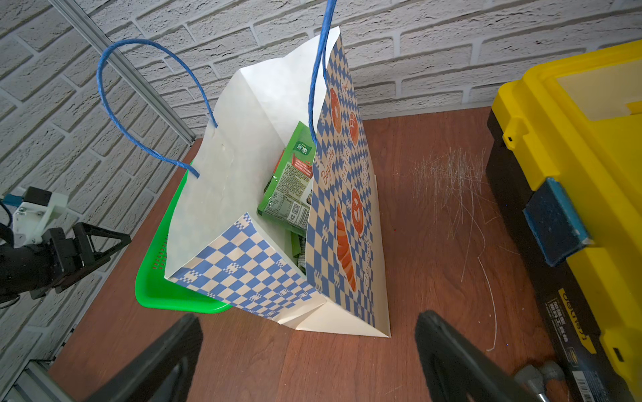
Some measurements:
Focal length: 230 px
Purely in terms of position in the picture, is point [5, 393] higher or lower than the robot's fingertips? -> lower
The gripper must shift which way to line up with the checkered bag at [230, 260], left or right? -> left
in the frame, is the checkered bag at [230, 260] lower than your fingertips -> no
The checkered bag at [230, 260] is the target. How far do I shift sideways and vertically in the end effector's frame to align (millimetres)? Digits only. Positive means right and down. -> -66, 34
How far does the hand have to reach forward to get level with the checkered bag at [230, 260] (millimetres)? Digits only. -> 77
